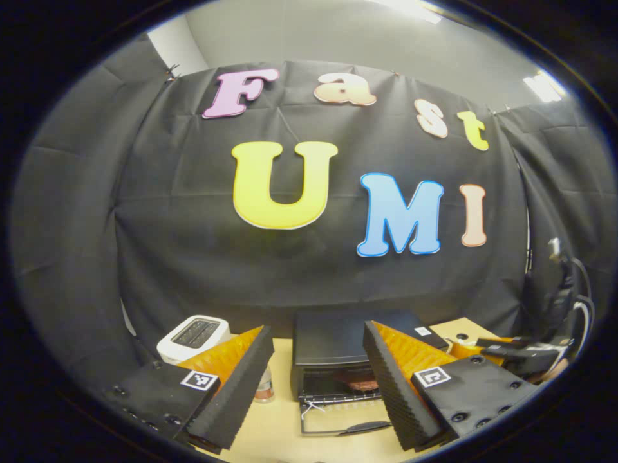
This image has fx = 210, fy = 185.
Depth to the black electric oven at pixel (338, 337), please.
It's roughly 40.2 cm from the lens.
Which is the more distant of the surface at (288, 372) and the surface at (333, 292)?
The surface at (333, 292) is further away.
Straight-line distance, the surface at (158, 172) to the black electric oven at pixel (338, 337)?
Close to 84.6 cm.
